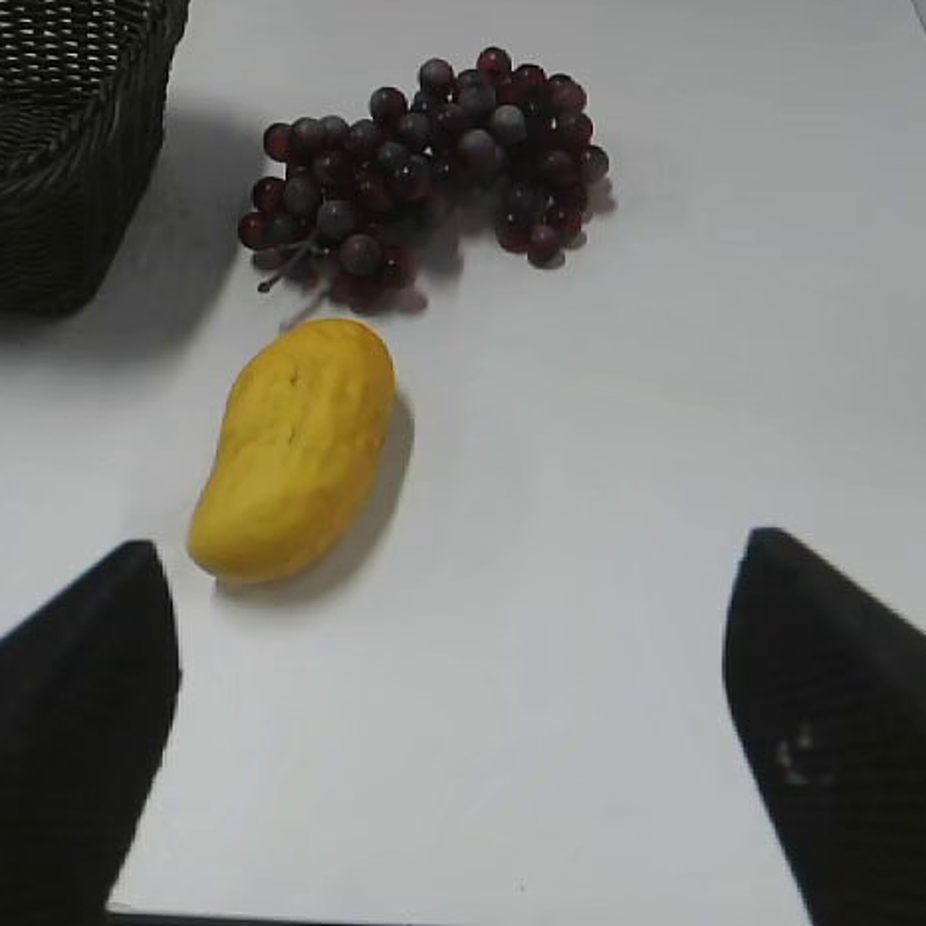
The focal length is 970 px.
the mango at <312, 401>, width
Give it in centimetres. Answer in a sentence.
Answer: The estimated width of the mango at <312, 401> is 5.9 cm.
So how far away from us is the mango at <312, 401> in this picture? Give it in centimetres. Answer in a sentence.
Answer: The mango at <312, 401> appears at a camera distance of 36.0 cm.
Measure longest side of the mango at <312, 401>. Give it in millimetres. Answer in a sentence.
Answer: The estimate for the length of the mango at <312, 401> is 109 mm.
